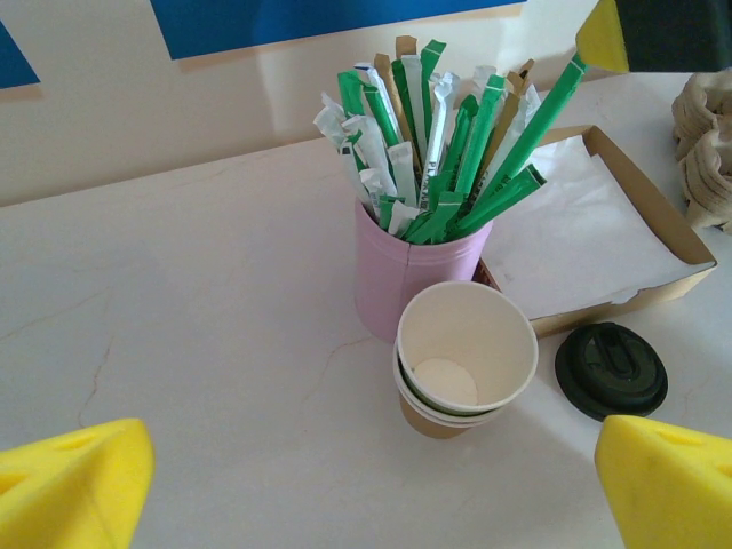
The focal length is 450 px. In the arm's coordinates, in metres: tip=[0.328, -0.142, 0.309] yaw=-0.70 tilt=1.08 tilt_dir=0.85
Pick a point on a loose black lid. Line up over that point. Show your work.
Loose black lid: pixel (612, 368)
Where the gripper would land: below the image
Error right in the image ≈ 0.213 m
Error up in the image ≈ 0.131 m
Image right, in the arm's axes = (cos(yaw), sin(yaw)) = (cos(-0.70), sin(-0.70)) = (0.765, -0.644)
Image up, in the arm's axes = (-sin(yaw), cos(yaw)) = (0.644, 0.765)
Move = error right * image right + error up * image up = 0.213 * (0.765, -0.644) + 0.131 * (0.644, 0.765) = (0.247, -0.037) m
New position = tip + move = (0.328, -0.142) + (0.247, -0.037) = (0.575, -0.179) m
Length of the move = sqrt(0.247^2 + (-0.037)^2) = 0.250 m
Lined up before moving (within 0.02 m)? 0.250 >= 0.02, so no
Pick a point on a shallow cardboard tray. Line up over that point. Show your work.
Shallow cardboard tray: pixel (623, 300)
Where the gripper would land: below the image
Error right in the image ≈ 0.232 m
Error up in the image ≈ 0.187 m
Image right, in the arm's axes = (cos(yaw), sin(yaw)) = (cos(-0.70), sin(-0.70)) = (0.765, -0.644)
Image up, in the arm's axes = (-sin(yaw), cos(yaw)) = (0.644, 0.765)
Move = error right * image right + error up * image up = 0.232 * (0.765, -0.644) + 0.187 * (0.644, 0.765) = (0.298, -0.006) m
New position = tip + move = (0.328, -0.142) + (0.298, -0.006) = (0.626, -0.148) m
Length of the move = sqrt(0.298^2 + (-0.006)^2) = 0.298 m
Lined up before moving (within 0.02 m)? 0.298 >= 0.02, so no
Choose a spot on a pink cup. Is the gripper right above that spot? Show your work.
Pink cup: pixel (418, 280)
Where the gripper would land: below the image
Error right in the image ≈ 0.039 m
Error up in the image ≈ 0.163 m
Image right, in the arm's axes = (cos(yaw), sin(yaw)) = (cos(-0.70), sin(-0.70)) = (0.765, -0.644)
Image up, in the arm's axes = (-sin(yaw), cos(yaw)) = (0.644, 0.765)
Move = error right * image right + error up * image up = 0.039 * (0.765, -0.644) + 0.163 * (0.644, 0.765) = (0.135, 0.100) m
New position = tip + move = (0.328, -0.142) + (0.135, 0.100) = (0.463, -0.042) m
Length of the move = sqrt(0.135^2 + 0.100^2) = 0.168 m
Lined up (within 0.02 m)? 0.168 >= 0.02, so no
